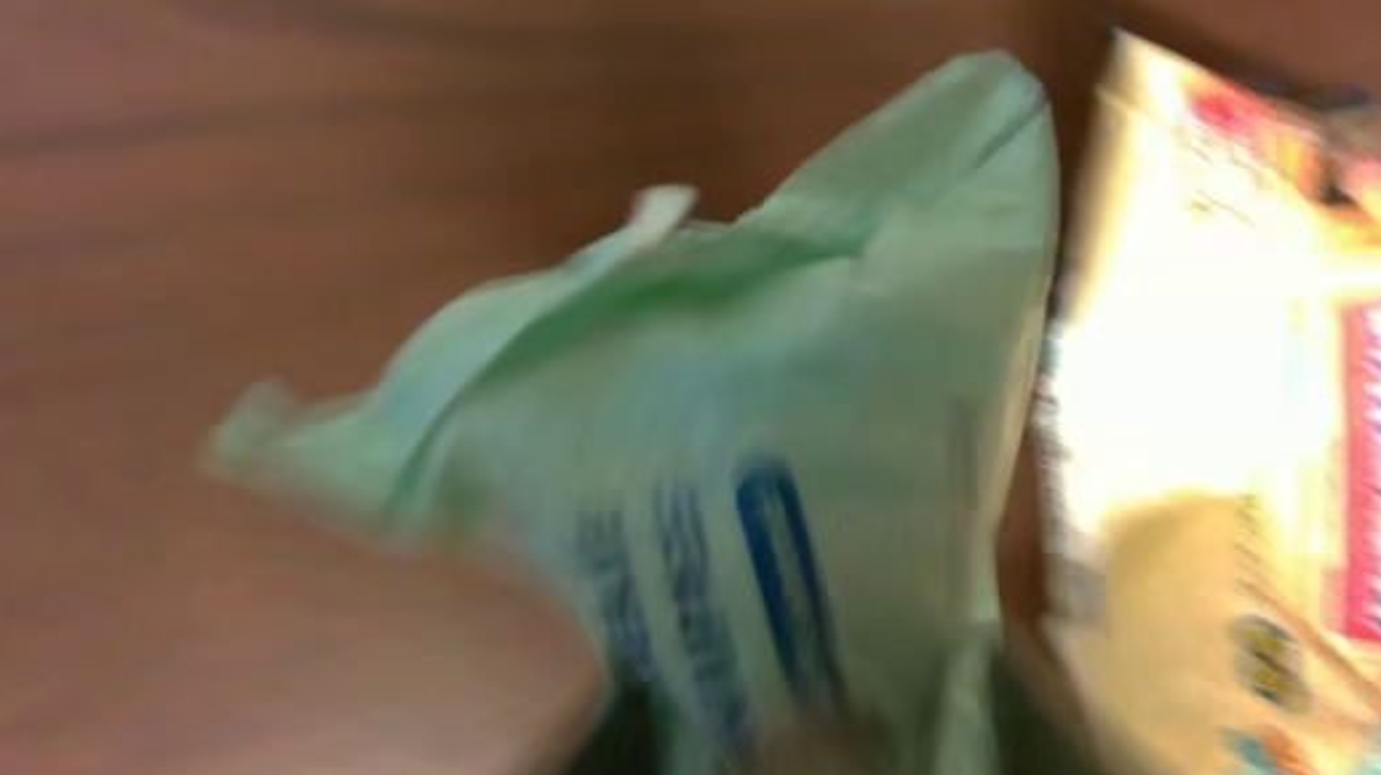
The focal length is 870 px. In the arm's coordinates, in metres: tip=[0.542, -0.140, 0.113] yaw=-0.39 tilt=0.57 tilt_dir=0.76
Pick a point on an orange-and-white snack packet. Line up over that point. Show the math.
Orange-and-white snack packet: pixel (1296, 621)
Where the gripper would land: (675, 570)
Error right in the picture ≈ 0.141 m
Error up in the picture ≈ -0.010 m
Picture right, in the arm's axes = (cos(yaw), sin(yaw)) = (cos(-0.39), sin(-0.39)) = (0.925, -0.380)
Picture up, in the arm's axes = (-sin(yaw), cos(yaw)) = (0.380, 0.925)
Move = error right × picture right + error up × picture up = 0.141 × (0.925, -0.380) + (-0.010) × (0.380, 0.925) = (0.127, -0.063) m
Goal = tip + move = (0.542, -0.140) + (0.127, -0.063) = (0.669, -0.203) m
Distance to move = √(0.127² + (-0.063)²) = 0.142 m
Already lined up (within 0.02 m)? 0.142 ≥ 0.02, so no
